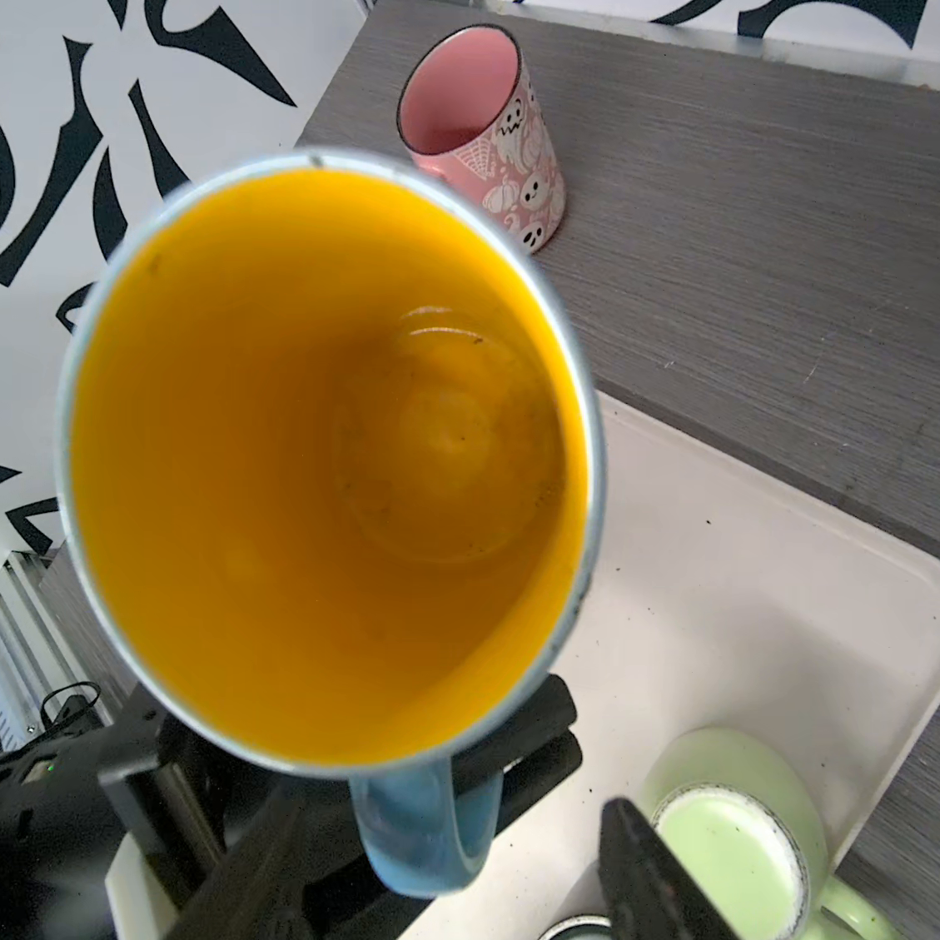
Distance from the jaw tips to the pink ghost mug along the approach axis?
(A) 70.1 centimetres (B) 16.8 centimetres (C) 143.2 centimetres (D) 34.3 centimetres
D
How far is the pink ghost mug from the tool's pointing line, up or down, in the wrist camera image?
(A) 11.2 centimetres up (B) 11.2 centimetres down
A
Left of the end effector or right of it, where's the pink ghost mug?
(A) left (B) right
B
